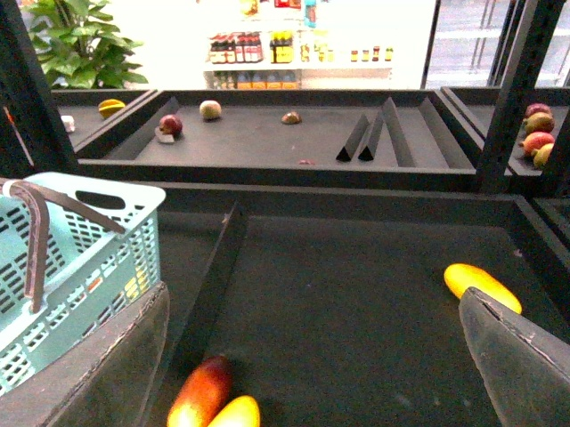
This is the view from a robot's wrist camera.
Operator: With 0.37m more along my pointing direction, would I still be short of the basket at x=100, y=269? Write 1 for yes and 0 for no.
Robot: 0
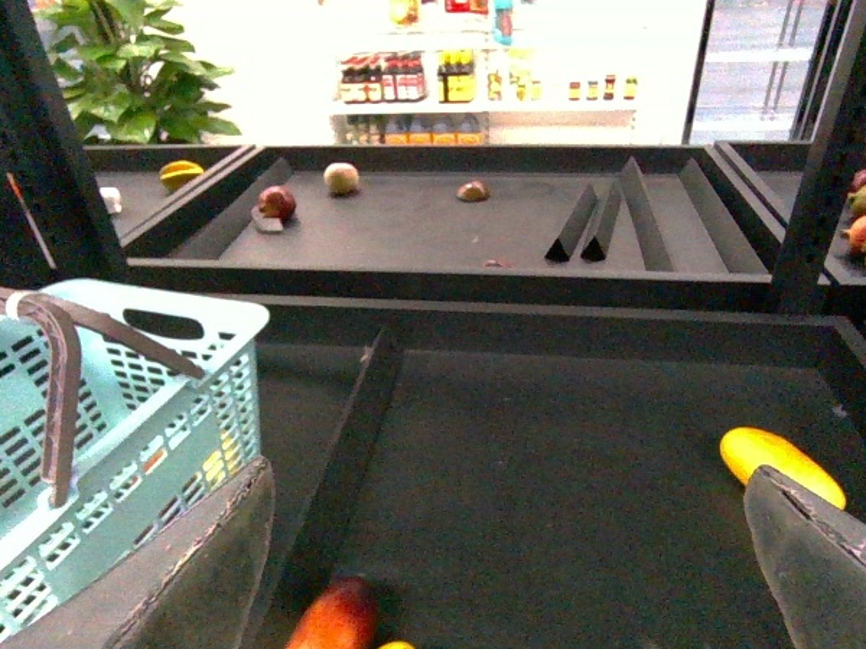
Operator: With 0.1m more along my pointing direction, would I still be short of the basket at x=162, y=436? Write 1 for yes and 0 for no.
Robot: 1
